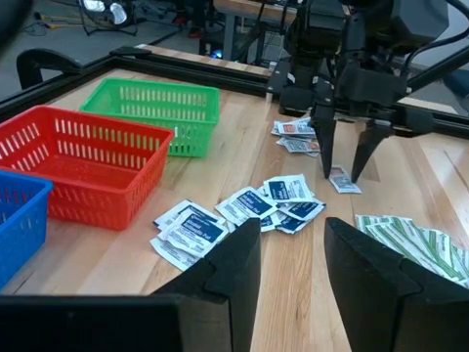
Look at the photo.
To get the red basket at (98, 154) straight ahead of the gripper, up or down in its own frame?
Down.
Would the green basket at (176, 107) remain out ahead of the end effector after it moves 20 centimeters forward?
Yep.
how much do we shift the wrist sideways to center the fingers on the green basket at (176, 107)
Left: 14.1 centimeters.
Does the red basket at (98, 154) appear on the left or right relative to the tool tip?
Left.
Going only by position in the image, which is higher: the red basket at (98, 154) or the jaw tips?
The red basket at (98, 154).
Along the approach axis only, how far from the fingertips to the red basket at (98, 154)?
Roughly 24.5 centimeters.
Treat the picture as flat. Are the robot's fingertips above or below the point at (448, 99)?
Below.
